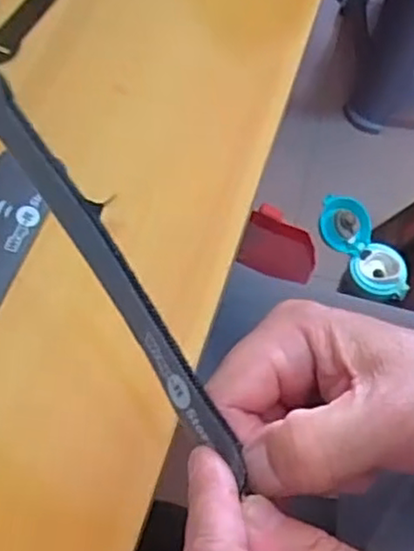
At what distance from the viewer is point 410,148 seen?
1070mm

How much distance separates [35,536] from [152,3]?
546mm

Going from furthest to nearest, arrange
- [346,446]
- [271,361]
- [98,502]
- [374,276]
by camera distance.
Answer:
[374,276]
[98,502]
[271,361]
[346,446]

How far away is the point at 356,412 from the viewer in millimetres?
212

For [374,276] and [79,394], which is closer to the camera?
[79,394]

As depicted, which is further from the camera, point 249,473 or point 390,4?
point 390,4

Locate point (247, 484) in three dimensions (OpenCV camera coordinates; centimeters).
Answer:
(1.4, 6.9, 22.2)

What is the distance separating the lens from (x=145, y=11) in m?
0.711

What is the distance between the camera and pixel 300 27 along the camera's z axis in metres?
0.745

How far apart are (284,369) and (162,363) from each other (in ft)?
0.145

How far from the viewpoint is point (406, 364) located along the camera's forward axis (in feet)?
0.751

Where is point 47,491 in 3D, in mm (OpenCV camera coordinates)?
(-82, 112, 346)

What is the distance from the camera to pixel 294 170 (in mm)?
1120

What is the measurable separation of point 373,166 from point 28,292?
0.831 metres

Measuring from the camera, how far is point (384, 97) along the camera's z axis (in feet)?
3.350

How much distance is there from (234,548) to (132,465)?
0.543 feet

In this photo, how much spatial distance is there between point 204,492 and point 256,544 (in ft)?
0.074

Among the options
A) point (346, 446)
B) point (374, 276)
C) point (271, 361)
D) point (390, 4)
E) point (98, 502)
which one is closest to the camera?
point (346, 446)

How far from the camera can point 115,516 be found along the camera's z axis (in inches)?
13.52

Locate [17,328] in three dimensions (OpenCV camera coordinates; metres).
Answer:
(-0.104, 0.029, 0.370)

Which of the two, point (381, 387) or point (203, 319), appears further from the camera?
point (203, 319)

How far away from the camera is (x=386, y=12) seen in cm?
101.1

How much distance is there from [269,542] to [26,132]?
0.179m
